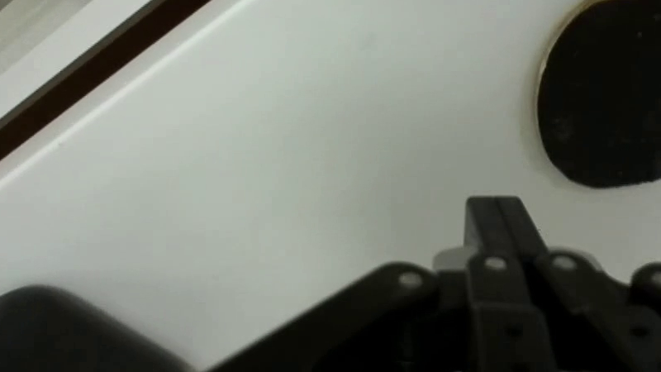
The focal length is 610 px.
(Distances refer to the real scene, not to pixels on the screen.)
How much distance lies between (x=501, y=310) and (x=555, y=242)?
1.278 feet

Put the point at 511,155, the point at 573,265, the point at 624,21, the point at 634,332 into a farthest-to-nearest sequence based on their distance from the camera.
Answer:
1. the point at 511,155
2. the point at 624,21
3. the point at 573,265
4. the point at 634,332

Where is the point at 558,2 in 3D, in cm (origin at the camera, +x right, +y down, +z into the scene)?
(13.0, -10.5, 33.6)

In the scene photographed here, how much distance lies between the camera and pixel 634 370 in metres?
0.086

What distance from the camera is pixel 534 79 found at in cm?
36.6

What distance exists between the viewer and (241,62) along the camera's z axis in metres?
0.343

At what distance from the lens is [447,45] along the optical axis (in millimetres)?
348

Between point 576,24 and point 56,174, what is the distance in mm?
321

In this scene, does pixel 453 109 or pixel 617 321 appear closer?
pixel 617 321

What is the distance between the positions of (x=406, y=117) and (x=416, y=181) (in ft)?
0.174

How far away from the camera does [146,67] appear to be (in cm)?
35.0

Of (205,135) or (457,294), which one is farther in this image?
(205,135)

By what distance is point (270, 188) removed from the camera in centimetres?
40.0

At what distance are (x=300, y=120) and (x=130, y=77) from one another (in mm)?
98

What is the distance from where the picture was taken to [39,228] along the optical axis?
40.4 cm

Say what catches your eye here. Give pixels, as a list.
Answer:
- drawer (59, 50)

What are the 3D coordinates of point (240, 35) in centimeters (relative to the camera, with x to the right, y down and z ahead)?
(-4.8, -8.2, 33.4)

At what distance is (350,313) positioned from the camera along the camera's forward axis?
0.359 feet
